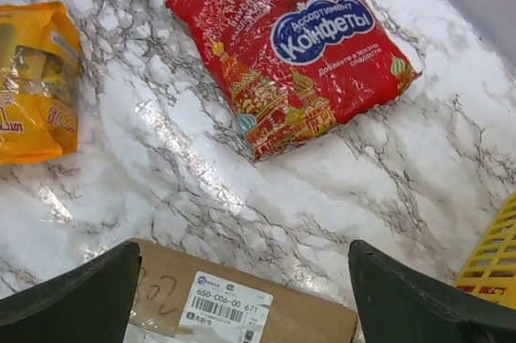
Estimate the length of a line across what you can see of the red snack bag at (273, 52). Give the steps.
Real span ~ 19.3 cm
Edge pixels: (219, 84), (365, 1)
Span in the image = sqrt((365 - 219)**2 + (84 - 1)**2) = 168 px
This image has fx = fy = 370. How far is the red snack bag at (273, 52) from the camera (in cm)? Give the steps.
Distance = focal length * real span / span in the image = 370 * 19.3 / 168 = 42.5 cm
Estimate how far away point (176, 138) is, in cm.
43.0
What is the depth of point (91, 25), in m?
0.45
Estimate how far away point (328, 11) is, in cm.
39.7
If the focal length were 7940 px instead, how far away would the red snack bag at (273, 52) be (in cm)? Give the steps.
Distance = focal length * real span / span in the image = 7940 * 19.3 / 168 = 912.2 cm
